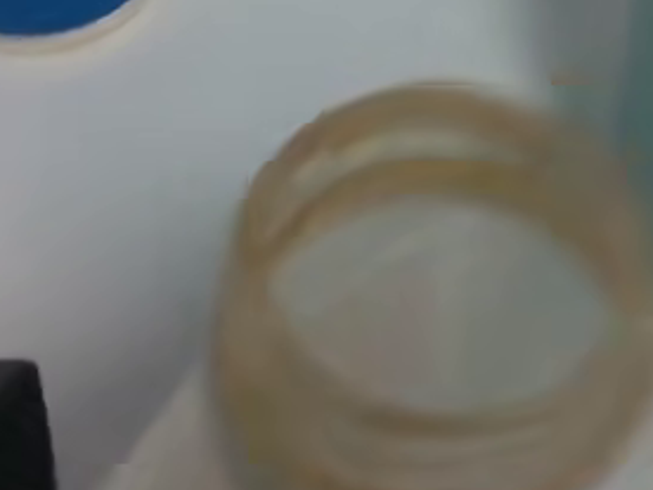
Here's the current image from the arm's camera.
Question: What distance is there between the spot at (48,176) and the spot at (164,420)?
A. 7.1 centimeters
B. 4.5 centimeters
Answer: A.

Question: How far does the spot at (410,43) lie from the point of view of this shot?
A. 7.9 centimeters
B. 36.2 centimeters
C. 3.7 centimeters
D. 16.9 centimeters
Answer: B.

Question: Depth reading at the spot at (188,10)?
A. 36.6 centimeters
B. 65.4 centimeters
Answer: A.

Question: how far between the spot at (154,320) and the spot at (199,147)
A. 2.4 centimeters
B. 4.9 centimeters
Answer: B.

Question: What's the depth to the spot at (199,147)?
A. 33.8 centimeters
B. 21.6 centimeters
C. 52.8 centimeters
D. 13.8 centimeters
Answer: A.

